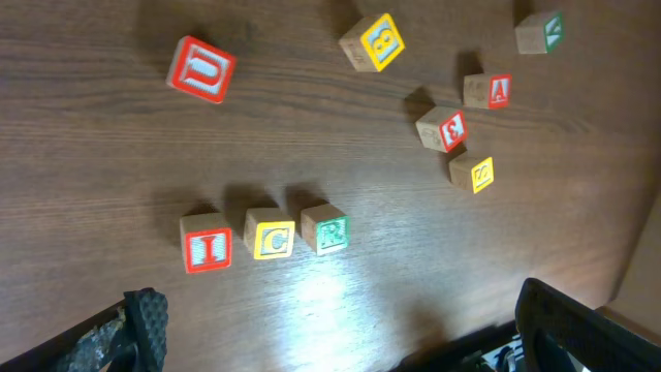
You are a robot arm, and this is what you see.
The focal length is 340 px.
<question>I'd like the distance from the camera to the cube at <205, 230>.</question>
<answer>226 mm</answer>
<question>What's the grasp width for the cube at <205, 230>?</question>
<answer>32 mm</answer>
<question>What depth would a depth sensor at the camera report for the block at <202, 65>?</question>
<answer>195 mm</answer>
